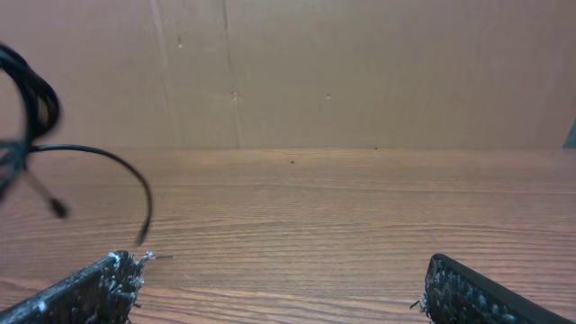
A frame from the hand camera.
> For this image, determine the depth of the brown cardboard wall near (361, 73). Report lengths in cm.
The brown cardboard wall near (361, 73) sits about 57 centimeters away.
> Can you tell me whether pixel (194, 142) or pixel (316, 71) is closer to the camera?
Looks like pixel (316, 71).
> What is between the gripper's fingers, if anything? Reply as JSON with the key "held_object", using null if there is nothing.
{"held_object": null}
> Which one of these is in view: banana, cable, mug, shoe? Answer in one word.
Cable
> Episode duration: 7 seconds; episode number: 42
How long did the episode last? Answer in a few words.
7 seconds
> whats closer to the camera pixel (490, 13) or pixel (112, 113)
Pixel (490, 13) sits closer.
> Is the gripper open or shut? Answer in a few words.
It is open
